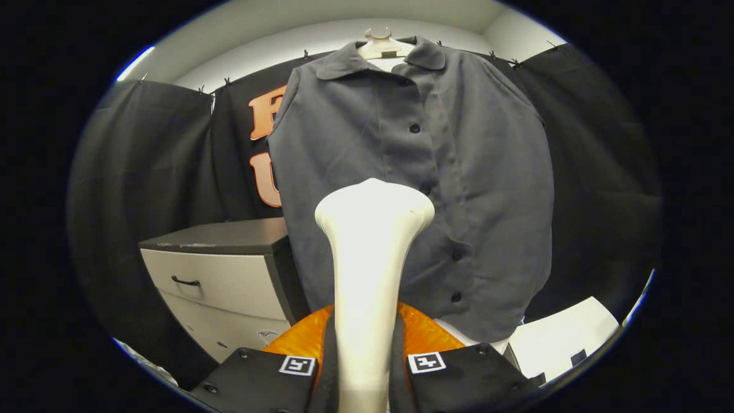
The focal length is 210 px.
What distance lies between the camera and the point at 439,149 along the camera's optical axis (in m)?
0.26

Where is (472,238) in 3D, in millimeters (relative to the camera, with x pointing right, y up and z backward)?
(141, -47, -247)

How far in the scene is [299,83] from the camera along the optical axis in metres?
0.29

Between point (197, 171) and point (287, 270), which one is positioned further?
point (197, 171)

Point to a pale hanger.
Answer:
(383, 46)

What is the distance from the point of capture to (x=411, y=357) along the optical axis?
0.06 meters

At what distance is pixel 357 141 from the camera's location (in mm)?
273

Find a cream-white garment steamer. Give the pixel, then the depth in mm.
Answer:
[368, 287], 106 mm

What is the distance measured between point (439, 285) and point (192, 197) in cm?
117.9

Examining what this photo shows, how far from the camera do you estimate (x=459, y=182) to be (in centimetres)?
25.3

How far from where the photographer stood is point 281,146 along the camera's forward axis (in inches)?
10.60

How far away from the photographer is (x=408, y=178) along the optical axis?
26.4 cm

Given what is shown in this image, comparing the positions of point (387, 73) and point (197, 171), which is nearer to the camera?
point (387, 73)

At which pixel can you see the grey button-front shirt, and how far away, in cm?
(459, 173), 25.4 cm

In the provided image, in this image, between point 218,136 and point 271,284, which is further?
point 218,136

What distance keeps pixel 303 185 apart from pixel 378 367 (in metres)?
0.25

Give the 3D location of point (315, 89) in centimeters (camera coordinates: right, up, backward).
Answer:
(-8.4, 22.6, -28.3)

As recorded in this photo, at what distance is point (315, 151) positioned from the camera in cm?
27.6

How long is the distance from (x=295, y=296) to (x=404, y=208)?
0.922ft

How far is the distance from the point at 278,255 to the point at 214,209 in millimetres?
992
